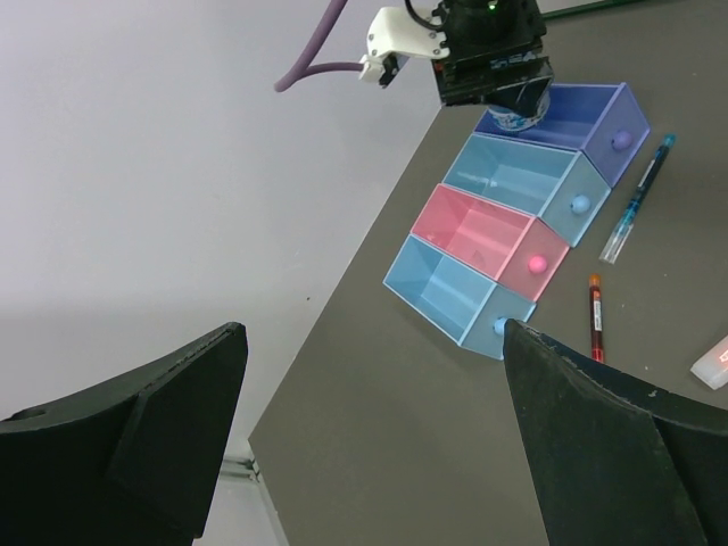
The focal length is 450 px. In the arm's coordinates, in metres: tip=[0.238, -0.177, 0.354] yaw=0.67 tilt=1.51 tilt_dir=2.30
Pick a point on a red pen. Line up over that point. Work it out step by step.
Red pen: at (595, 281)
Going straight down, the gripper lands at: (690, 475)
Error right in the picture ≈ -0.017 m
Error up in the picture ≈ 0.180 m
Picture right, in the arm's axes = (cos(yaw), sin(yaw)) = (cos(0.67), sin(0.67)) = (0.784, 0.621)
Picture up, in the arm's axes = (-sin(yaw), cos(yaw)) = (-0.621, 0.784)
Move = error right × picture right + error up × picture up = -0.017 × (0.784, 0.621) + 0.180 × (-0.621, 0.784) = (-0.125, 0.131) m
New position = tip + move = (0.238, -0.177) + (-0.125, 0.131) = (0.113, -0.046) m
Length of the move = √((-0.125)² + 0.131²) = 0.181 m
Lined up to begin with (within 0.02 m)? 0.181 ≥ 0.02, so no
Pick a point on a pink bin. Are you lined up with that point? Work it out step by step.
Pink bin: at (502, 241)
Going straight down, the gripper lands at: (690, 475)
Error right in the picture ≈ -0.101 m
Error up in the picture ≈ 0.277 m
Picture right, in the arm's axes = (cos(yaw), sin(yaw)) = (cos(0.67), sin(0.67)) = (0.784, 0.621)
Picture up, in the arm's axes = (-sin(yaw), cos(yaw)) = (-0.621, 0.784)
Move = error right × picture right + error up × picture up = -0.101 × (0.784, 0.621) + 0.277 × (-0.621, 0.784) = (-0.251, 0.154) m
New position = tip + move = (0.238, -0.177) + (-0.251, 0.154) = (-0.013, -0.023) m
Length of the move = √((-0.251)² + 0.154²) = 0.294 m
Lined up (within 0.02 m)? 0.294 ≥ 0.02, so no
